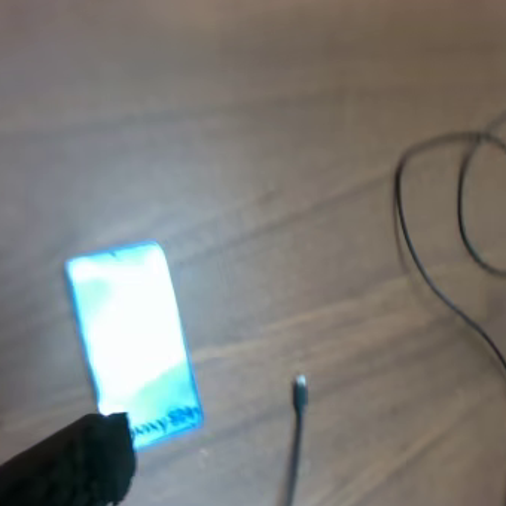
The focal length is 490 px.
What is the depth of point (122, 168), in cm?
41.0
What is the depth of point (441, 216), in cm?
56.2
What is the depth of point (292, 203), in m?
0.478
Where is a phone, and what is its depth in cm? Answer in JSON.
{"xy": [121, 282], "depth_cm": 39.0}
